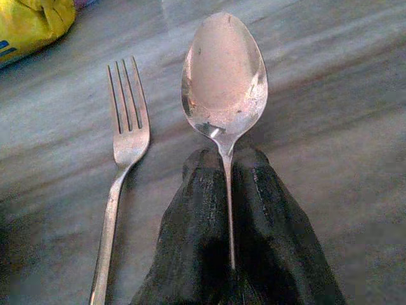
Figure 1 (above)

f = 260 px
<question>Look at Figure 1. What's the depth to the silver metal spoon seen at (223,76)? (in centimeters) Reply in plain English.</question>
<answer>Approximately 11.6 centimetres.</answer>
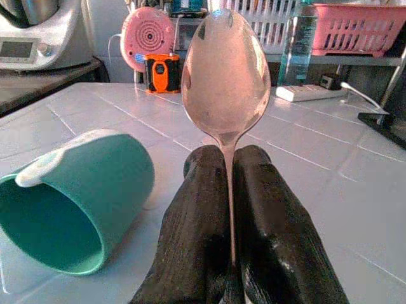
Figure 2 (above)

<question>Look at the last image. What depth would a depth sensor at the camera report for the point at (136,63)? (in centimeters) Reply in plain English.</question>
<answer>Estimated at 62.4 centimetres.</answer>
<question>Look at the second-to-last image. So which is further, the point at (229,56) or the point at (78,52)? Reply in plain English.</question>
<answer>The more distant is the point at (78,52).</answer>
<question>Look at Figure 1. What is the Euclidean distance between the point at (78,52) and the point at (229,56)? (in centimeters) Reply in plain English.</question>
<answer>~20.7 centimetres</answer>
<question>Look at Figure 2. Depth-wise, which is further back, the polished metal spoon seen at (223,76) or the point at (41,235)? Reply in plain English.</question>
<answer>The point at (41,235) is more distant.</answer>
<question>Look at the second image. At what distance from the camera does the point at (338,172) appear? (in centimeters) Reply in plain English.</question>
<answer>Close to 31.2 centimetres.</answer>
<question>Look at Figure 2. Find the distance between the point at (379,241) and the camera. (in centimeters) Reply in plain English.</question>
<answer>Its depth is about 21.6 centimetres.</answer>
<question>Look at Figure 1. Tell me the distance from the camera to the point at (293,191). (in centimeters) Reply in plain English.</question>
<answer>Its depth is about 9.3 centimetres.</answer>
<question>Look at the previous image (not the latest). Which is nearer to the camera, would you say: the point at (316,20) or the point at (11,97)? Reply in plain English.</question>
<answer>The point at (316,20), by the look of it.</answer>
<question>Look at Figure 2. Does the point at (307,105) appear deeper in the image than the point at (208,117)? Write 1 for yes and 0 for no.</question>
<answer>1</answer>
